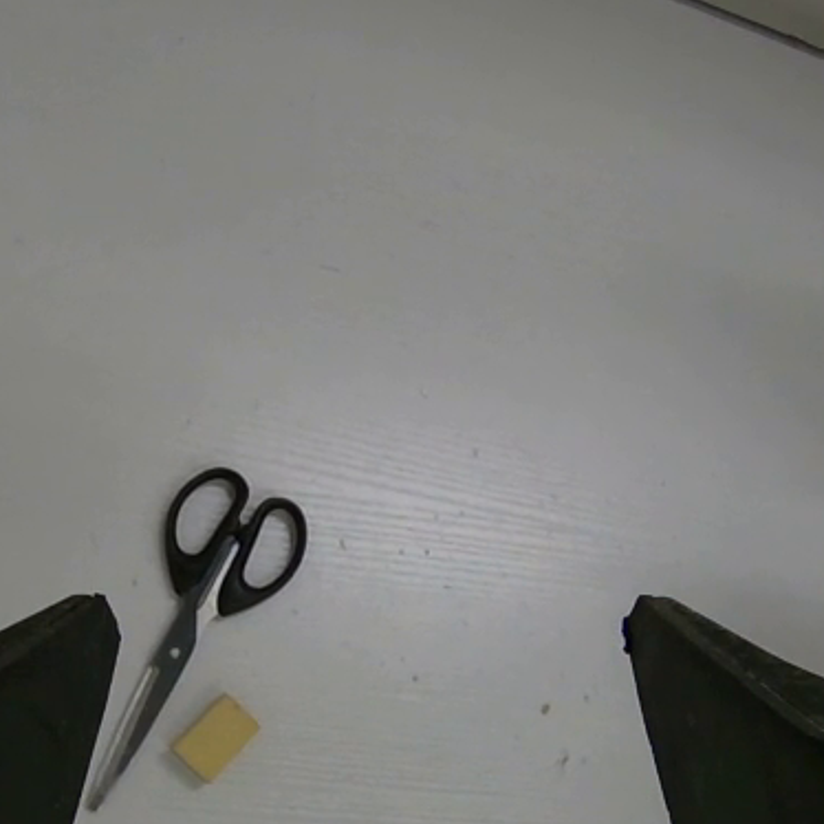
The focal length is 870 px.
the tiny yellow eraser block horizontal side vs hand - left
